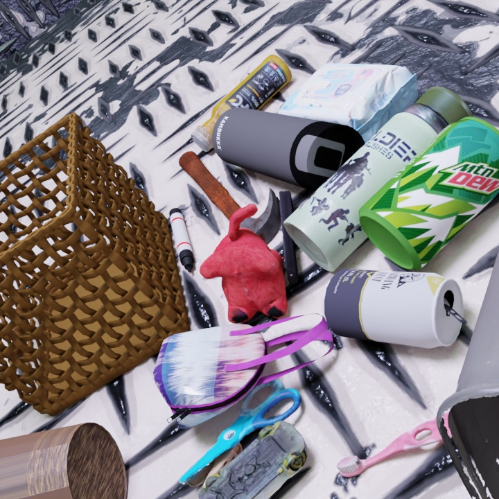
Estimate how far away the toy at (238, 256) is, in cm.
69.1
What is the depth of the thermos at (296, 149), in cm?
81.6
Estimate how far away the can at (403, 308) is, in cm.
56.9
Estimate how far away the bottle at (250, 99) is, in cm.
101.2
